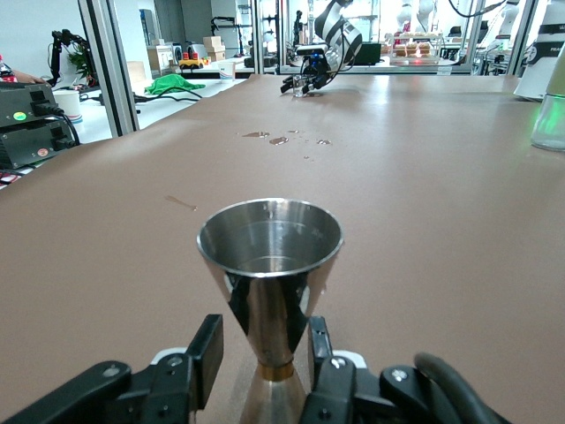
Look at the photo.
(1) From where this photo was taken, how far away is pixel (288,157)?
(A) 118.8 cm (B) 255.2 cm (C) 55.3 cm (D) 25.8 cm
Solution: C
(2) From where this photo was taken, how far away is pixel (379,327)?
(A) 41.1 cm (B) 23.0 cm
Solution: B
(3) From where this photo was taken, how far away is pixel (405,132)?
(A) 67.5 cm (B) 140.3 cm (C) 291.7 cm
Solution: A
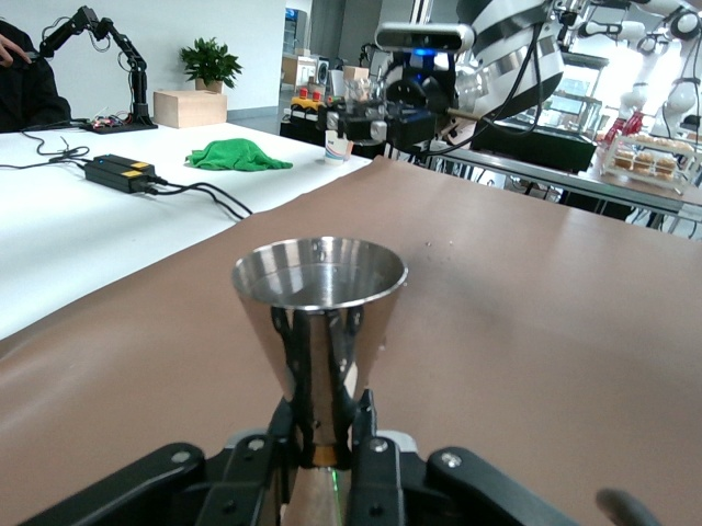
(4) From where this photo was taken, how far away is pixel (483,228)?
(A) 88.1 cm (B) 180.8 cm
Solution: A
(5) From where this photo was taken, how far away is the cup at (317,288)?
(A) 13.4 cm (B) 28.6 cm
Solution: A
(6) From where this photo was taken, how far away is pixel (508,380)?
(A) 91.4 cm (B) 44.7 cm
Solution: B
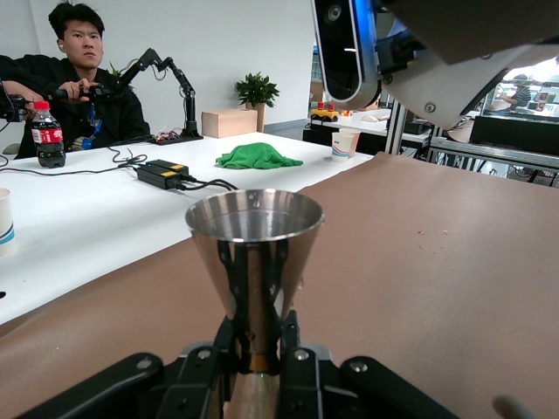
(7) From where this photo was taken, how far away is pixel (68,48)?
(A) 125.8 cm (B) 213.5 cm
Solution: A
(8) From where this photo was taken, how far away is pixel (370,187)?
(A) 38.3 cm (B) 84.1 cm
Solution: B
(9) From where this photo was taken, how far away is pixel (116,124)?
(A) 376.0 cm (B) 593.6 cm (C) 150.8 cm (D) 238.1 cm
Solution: C
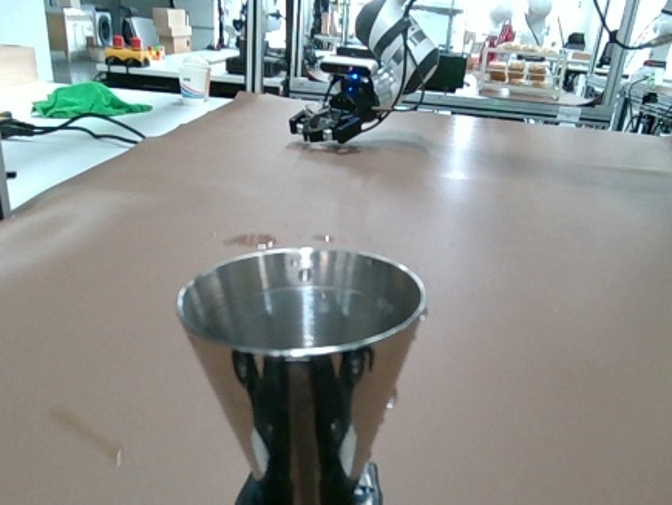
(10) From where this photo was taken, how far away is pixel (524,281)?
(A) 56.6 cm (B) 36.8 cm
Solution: A
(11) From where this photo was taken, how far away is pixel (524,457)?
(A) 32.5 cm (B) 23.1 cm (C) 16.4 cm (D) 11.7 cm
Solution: A
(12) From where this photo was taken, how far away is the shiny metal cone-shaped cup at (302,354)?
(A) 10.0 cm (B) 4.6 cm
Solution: A
